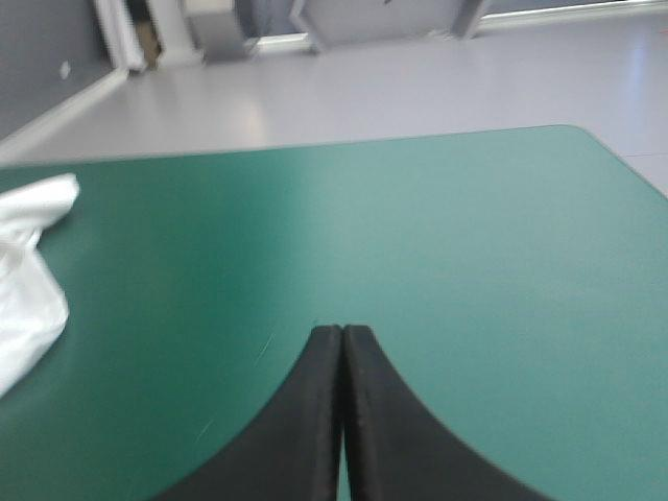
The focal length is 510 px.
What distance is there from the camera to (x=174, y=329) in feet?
1.284

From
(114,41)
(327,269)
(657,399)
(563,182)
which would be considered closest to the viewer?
(657,399)

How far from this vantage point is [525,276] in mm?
424

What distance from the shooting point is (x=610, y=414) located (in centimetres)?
30.3

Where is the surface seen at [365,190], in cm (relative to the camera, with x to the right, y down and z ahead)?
(3.7, -4.1, 58.5)

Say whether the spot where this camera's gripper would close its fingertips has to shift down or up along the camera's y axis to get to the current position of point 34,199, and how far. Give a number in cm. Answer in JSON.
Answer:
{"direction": "up", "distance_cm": 5.9}

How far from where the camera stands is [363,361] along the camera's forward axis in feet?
0.322

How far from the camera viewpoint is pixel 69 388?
0.342 m

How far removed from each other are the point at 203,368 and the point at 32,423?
4.09 inches

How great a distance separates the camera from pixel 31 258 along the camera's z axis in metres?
0.457

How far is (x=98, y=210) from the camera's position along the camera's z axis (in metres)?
0.580

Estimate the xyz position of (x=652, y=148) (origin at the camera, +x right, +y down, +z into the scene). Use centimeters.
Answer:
(39.5, -9.6, 64.3)

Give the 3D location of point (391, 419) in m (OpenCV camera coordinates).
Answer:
(0.009, 0.030, 0.079)

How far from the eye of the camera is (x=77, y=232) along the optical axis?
53.8 cm

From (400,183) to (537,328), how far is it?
0.874 ft

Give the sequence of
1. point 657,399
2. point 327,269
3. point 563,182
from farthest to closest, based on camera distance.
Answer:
1. point 563,182
2. point 327,269
3. point 657,399

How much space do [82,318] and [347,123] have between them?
498mm

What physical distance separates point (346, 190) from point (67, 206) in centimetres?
30.4

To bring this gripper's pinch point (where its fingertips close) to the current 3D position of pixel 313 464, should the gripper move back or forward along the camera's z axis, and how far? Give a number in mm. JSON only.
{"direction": "back", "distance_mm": 56}

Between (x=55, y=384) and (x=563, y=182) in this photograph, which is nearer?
(x=55, y=384)

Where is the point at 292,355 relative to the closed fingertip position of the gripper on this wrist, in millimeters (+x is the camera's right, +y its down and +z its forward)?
(-29, 57, 235)

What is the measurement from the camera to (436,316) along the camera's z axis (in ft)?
1.264

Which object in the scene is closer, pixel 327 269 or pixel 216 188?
pixel 327 269

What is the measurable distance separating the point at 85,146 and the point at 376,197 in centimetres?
46.7

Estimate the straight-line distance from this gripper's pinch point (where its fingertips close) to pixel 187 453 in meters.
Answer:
0.214

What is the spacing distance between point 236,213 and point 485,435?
13.71 inches

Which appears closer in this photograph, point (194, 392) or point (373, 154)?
point (194, 392)
